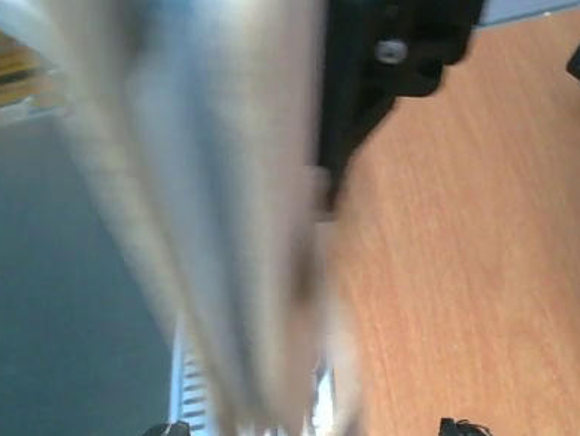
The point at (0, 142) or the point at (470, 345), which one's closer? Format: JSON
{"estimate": "point at (470, 345)"}
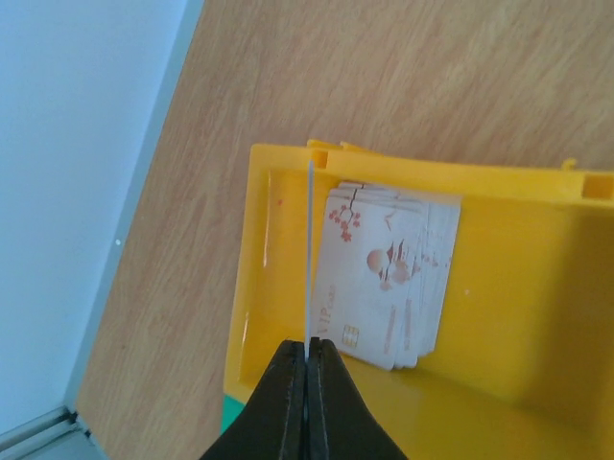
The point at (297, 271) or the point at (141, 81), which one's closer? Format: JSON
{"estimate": "point at (297, 271)"}
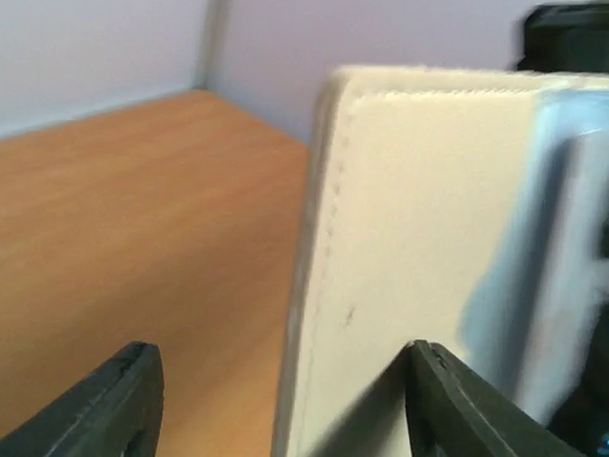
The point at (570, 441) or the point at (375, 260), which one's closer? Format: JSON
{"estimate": "point at (375, 260)"}
